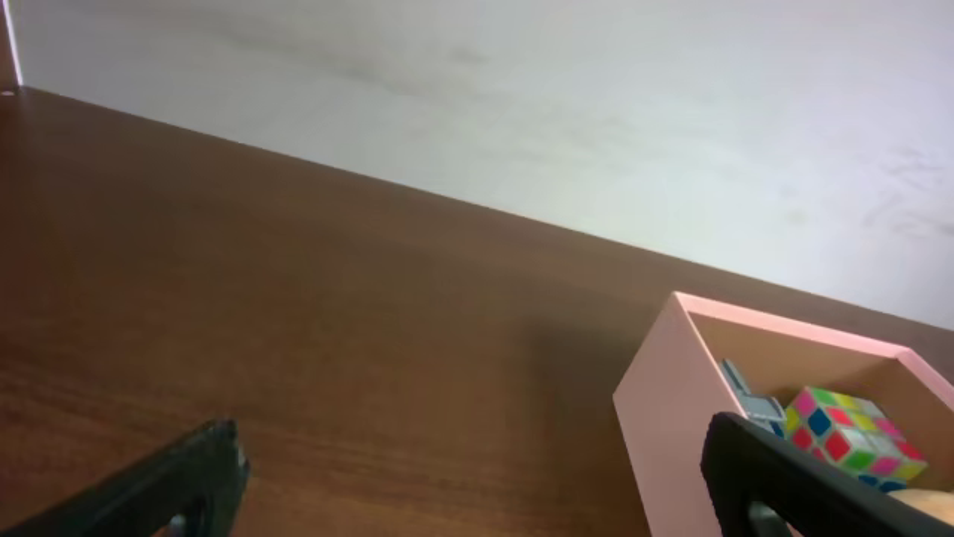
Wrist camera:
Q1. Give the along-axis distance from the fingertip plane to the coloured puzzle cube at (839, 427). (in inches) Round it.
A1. About 7 in along the axis.

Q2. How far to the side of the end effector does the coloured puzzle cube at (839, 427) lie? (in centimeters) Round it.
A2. Close to 24 cm right.

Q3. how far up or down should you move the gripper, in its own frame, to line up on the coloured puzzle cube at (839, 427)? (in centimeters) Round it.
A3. Move 16 cm down.

